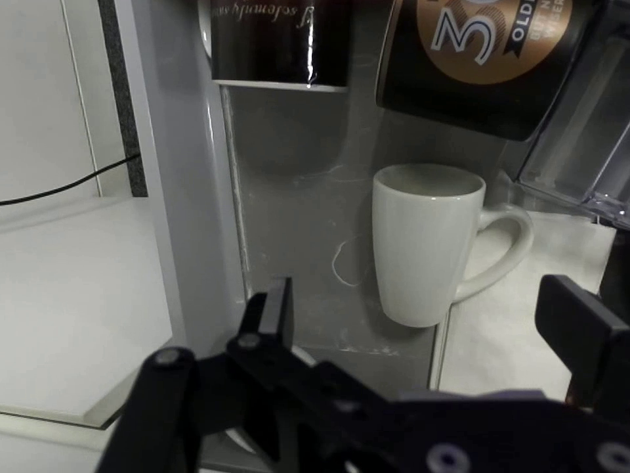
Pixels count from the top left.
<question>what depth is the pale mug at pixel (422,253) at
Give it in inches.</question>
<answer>around 11.0in</answer>
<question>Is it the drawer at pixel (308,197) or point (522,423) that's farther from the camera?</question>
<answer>the drawer at pixel (308,197)</answer>
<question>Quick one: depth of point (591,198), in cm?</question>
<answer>around 24.2cm</answer>
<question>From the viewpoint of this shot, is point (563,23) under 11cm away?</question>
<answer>no</answer>
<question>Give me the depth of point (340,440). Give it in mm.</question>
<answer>around 77mm</answer>
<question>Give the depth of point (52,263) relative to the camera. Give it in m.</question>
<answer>around 0.634m</answer>
